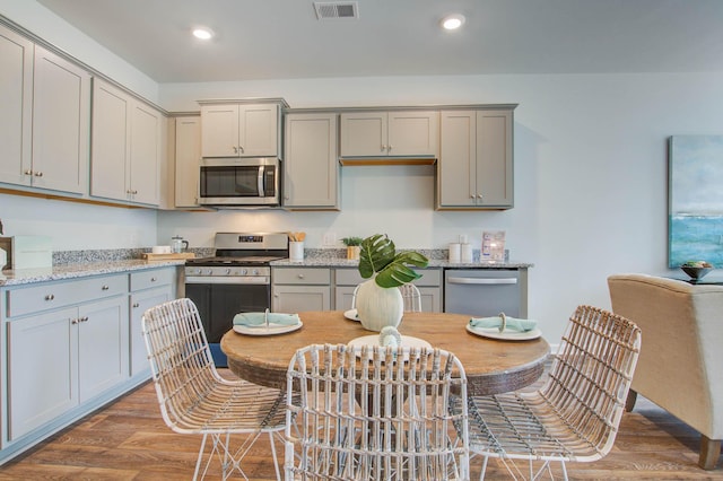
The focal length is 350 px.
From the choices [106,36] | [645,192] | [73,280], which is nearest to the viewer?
[73,280]

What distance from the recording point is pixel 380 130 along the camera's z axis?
3223 millimetres

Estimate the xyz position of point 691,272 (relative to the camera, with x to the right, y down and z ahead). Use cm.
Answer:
(296, 29, 314)

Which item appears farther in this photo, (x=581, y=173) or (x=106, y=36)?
(x=581, y=173)

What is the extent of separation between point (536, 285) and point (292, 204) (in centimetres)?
254

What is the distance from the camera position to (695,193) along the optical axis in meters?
3.37

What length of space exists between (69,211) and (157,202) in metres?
0.70

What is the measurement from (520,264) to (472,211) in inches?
32.1

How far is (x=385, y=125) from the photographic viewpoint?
3221mm

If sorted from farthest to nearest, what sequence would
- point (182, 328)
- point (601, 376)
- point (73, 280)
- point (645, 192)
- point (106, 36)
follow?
1. point (645, 192)
2. point (106, 36)
3. point (73, 280)
4. point (182, 328)
5. point (601, 376)

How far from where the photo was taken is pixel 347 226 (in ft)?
11.8

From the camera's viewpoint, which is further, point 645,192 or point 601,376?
point 645,192

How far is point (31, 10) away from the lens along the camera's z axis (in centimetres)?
242

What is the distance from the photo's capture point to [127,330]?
2.52m

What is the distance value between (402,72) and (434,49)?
0.50 meters

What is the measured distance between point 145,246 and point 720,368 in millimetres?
4343

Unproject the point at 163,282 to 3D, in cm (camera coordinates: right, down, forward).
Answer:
(-166, 35, 293)

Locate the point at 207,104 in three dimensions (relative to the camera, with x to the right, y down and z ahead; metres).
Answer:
(-1.44, -1.27, 3.27)

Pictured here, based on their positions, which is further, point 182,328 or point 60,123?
point 60,123

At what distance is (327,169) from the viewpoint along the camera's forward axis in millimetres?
3266

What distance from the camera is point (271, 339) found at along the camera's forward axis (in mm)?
1328

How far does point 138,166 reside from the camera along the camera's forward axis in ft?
10.0

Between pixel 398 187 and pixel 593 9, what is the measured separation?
201 centimetres
